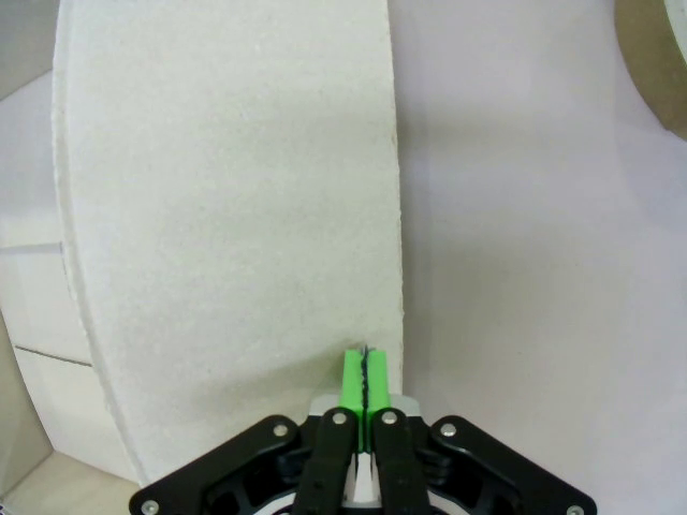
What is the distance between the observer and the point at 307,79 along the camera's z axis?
0.123 metres

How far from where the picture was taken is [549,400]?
19.1 cm

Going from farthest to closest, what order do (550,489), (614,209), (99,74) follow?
1. (614,209)
2. (99,74)
3. (550,489)

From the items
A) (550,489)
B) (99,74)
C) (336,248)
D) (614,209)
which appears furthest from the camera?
(614,209)

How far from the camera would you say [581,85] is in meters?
0.148

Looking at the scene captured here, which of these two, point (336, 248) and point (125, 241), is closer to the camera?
point (125, 241)

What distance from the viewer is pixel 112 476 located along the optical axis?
27.0 cm

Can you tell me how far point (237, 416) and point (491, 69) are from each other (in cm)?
18.8

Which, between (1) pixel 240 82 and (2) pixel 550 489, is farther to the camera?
(1) pixel 240 82

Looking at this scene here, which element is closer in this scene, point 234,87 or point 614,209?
point 234,87

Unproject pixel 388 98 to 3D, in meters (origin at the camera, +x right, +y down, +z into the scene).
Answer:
(0.017, -0.065, 0.137)

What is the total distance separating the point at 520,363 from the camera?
189 mm

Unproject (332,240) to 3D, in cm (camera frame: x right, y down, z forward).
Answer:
(-0.4, -0.9, 13.8)

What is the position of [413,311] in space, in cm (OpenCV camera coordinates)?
(3.5, 2.3, 19.2)

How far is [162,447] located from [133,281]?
66 mm

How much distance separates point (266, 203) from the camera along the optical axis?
126 millimetres

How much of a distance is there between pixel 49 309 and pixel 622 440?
0.425 meters

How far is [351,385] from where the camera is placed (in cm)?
11.7

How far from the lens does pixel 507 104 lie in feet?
0.519

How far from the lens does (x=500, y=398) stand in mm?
196

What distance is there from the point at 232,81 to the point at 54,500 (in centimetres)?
37.3

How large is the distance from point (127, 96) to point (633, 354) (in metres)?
0.271

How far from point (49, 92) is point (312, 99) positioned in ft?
0.690
